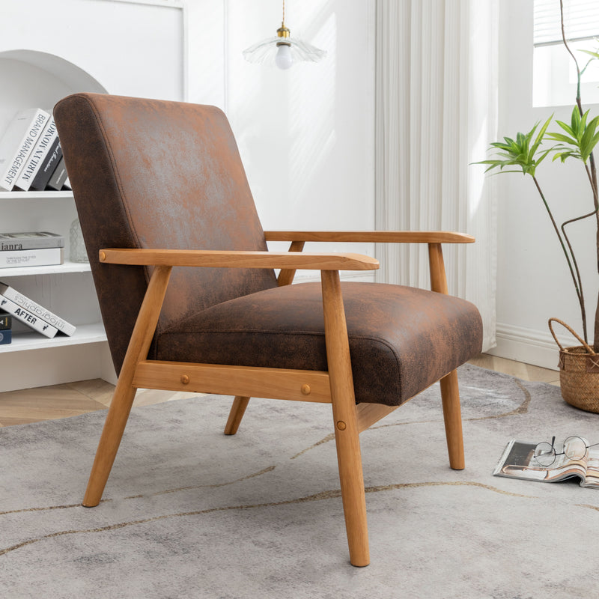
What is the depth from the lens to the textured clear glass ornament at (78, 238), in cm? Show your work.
Edges: (75, 218), (85, 263)
Real size across the line of sight ≈ 16.6 cm
Apparent size = √((85 − 75)² + (263 − 218)²) = 46 px
Focal length ≈ 770 px
Distance = focal length × real size / apparent size = 770 × 16.6 / 46 = 277.9 cm
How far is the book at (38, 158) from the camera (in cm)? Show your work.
Edges: (52, 116), (15, 187)
Real size across the line of sight ≈ 26.8 cm
Apparent size = √((52 − 15)² + (187 − 116)²) = 80 px
Distance = focal length × real size / apparent size = 770 × 26.8 / 80 = 257.9 cm
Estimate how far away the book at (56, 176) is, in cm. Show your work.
Edges: (63, 158), (47, 190)
Real size across the line of sight ≈ 12.3 cm
Apparent size = √((63 − 47)² + (190 − 158)²) = 36 px
Distance = focal length × real size / apparent size = 770 × 12.3 / 36 = 263.1 cm
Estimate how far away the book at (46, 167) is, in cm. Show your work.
Edges: (58, 137), (32, 190)
Real size across the line of sight ≈ 19.9 cm
Apparent size = √((58 − 32)² + (190 − 137)²) = 59 px
Distance = focal length × real size / apparent size = 770 × 19.9 / 59 = 259.7 cm
